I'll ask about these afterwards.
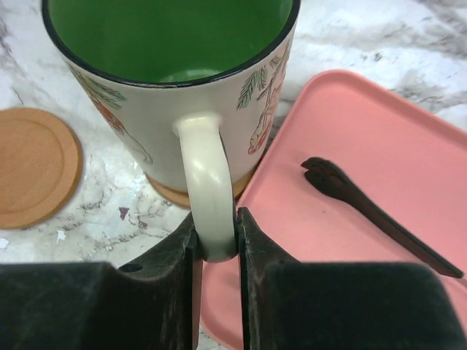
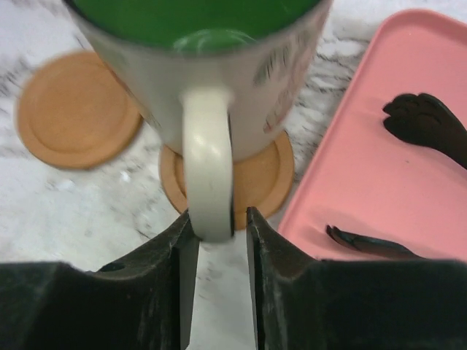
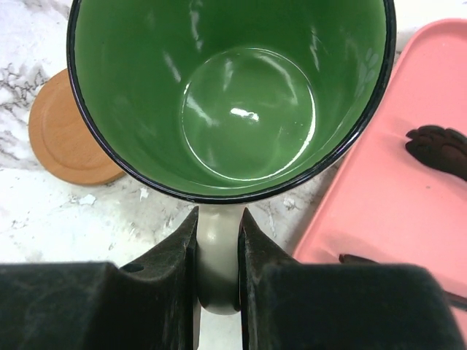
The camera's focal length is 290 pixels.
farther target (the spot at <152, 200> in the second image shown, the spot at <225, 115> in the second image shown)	the spot at <152, 200> in the second image shown
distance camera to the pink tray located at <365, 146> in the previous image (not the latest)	0.20m
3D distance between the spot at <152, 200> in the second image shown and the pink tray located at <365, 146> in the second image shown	0.15m
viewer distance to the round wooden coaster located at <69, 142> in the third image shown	0.20m
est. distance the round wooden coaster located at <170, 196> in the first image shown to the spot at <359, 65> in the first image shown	0.19m
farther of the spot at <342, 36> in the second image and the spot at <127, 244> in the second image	the spot at <342, 36> in the second image
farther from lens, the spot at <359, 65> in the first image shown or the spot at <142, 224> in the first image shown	the spot at <359, 65> in the first image shown
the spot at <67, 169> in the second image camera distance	0.20m
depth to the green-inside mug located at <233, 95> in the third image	0.16m
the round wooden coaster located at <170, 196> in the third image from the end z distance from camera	0.21m
